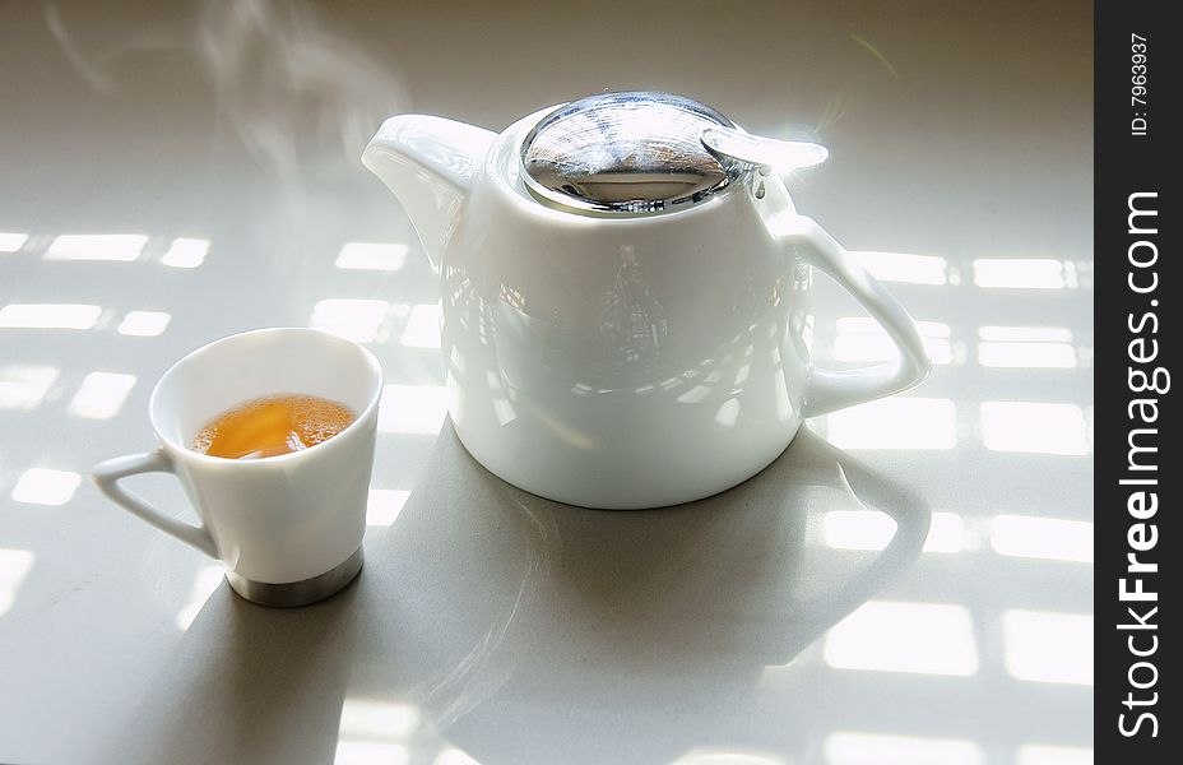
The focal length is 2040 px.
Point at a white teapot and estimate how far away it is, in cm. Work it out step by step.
Pixel: (626, 295)
Opposite edges: (366, 153), (875, 398)
Size in pixels = sqrt((875 - 366)^2 + (398 - 153)^2) = 565 px
Actual size ≈ 20.6 cm
Depth = focal length * actual size / size in pixels = 2040 * 20.6 / 565 = 74.4 cm
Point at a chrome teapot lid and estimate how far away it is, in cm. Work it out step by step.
Pixel: (644, 153)
Opposite edges: (522, 158), (825, 151)
Size in pixels = sqrt((825 - 522)^2 + (158 - 151)^2) = 303 px
Actual size ≈ 11.0 cm
Depth = focal length * actual size / size in pixels = 2040 * 11.0 / 303 = 74.1 cm
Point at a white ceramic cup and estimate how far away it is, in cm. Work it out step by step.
Pixel: (268, 496)
Opposite edges: (247, 333), (283, 603)
Size in pixels = sqrt((283 - 247)^2 + (603 - 333)^2) = 272 px
Actual size ≈ 9.6 cm
Depth = focal length * actual size / size in pixels = 2040 * 9.6 / 272 = 72.0 cm
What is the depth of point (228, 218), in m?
0.986
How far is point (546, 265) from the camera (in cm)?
72.9
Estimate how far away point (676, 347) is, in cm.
72.8
